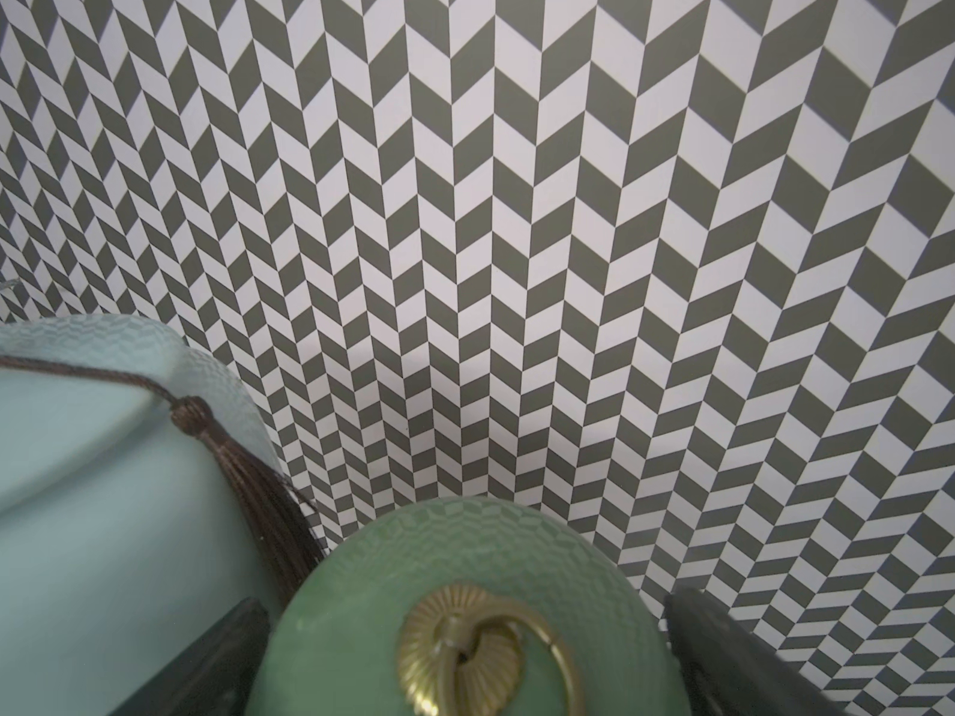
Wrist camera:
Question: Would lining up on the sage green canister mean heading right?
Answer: Yes.

